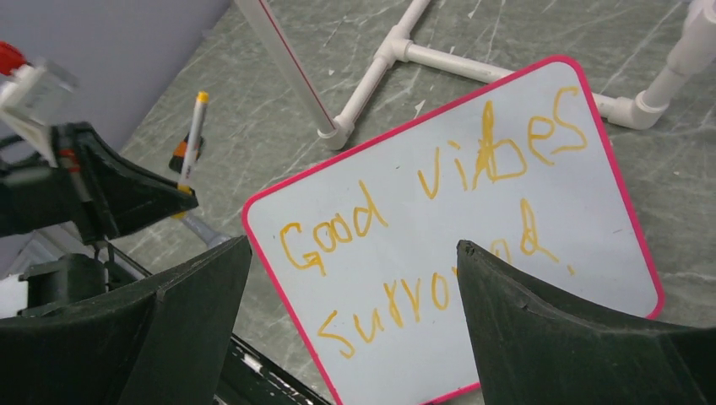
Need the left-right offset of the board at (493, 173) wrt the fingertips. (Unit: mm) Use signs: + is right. 127
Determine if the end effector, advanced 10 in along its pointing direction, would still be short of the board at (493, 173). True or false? false
